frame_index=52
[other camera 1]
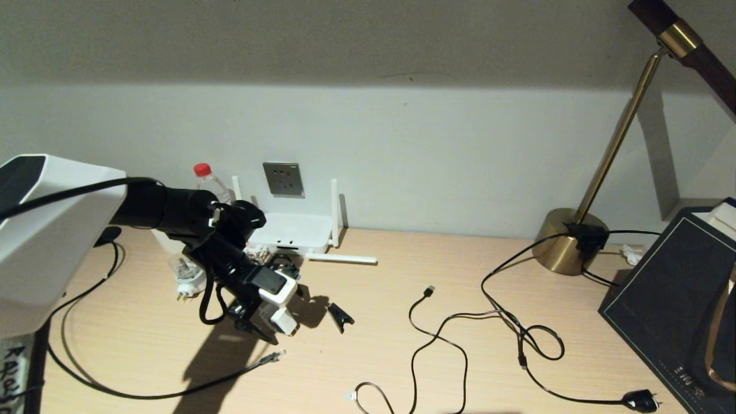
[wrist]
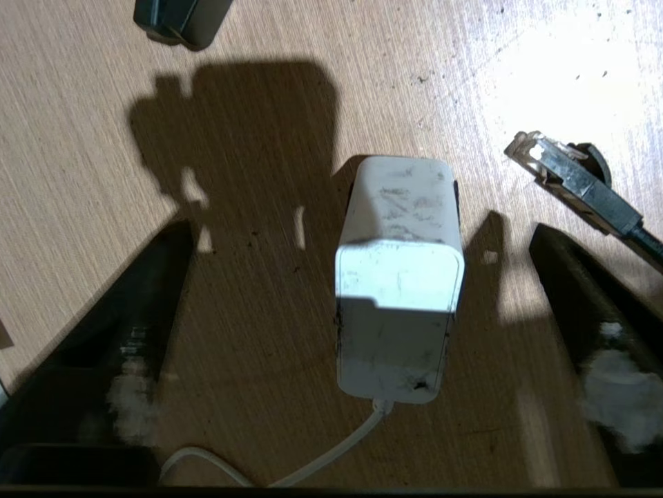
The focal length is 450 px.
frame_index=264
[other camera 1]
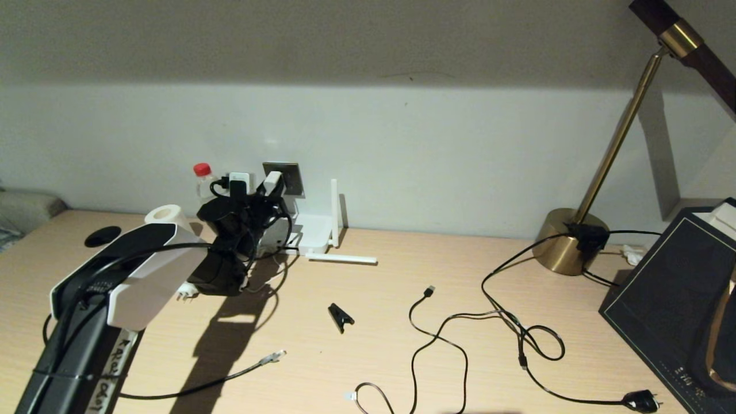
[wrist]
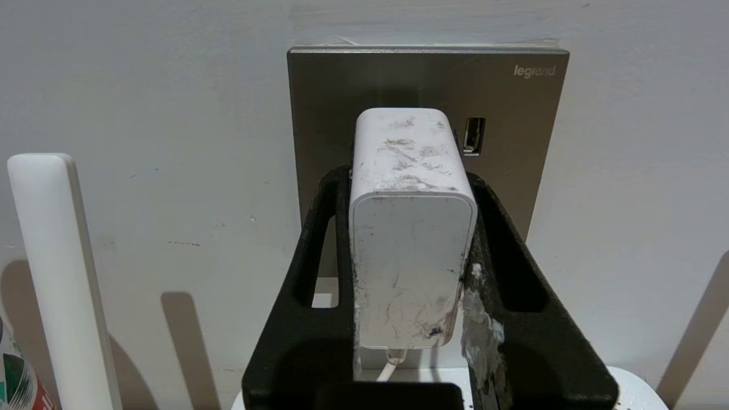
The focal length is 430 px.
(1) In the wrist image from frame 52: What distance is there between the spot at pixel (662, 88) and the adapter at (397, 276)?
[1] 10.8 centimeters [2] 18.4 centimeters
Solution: [1]
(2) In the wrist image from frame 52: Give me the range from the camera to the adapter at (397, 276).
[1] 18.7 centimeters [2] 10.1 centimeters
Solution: [2]
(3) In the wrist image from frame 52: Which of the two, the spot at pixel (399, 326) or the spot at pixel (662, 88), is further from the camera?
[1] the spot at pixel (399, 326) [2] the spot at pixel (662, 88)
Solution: [2]
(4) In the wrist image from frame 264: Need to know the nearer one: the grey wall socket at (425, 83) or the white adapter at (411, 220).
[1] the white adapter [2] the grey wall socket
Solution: [1]
